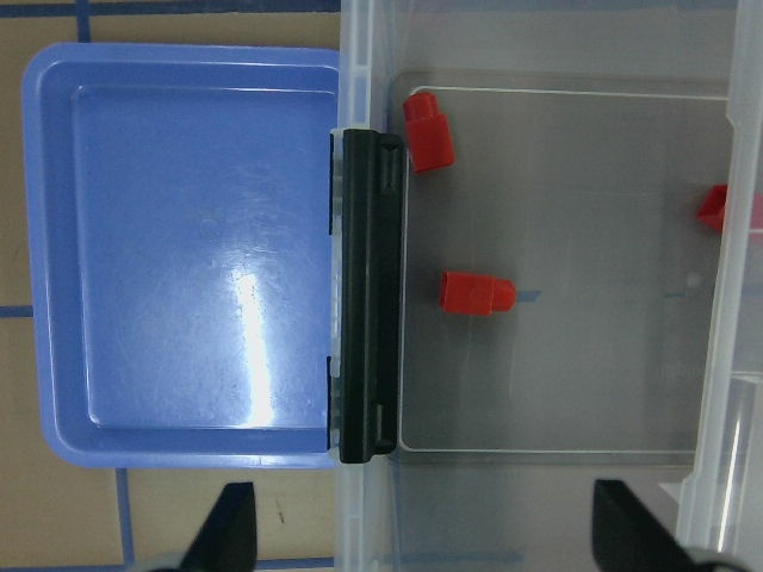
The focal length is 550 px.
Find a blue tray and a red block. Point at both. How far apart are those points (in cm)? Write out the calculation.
Blue tray: at (179, 157), depth ≈ 44.9 cm
Red block: at (472, 294), depth ≈ 43.3 cm
Difference in the image plane ≈ 26.1 cm
Depth difference = 44.9 - 43.3 = 1.6 cm
Straight-line distance = √(difference in the image plane² + depth difference²) = √(26.1² + 1.6²) = 26.1 cm
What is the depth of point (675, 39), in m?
0.446
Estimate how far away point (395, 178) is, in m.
0.297
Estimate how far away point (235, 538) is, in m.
0.125
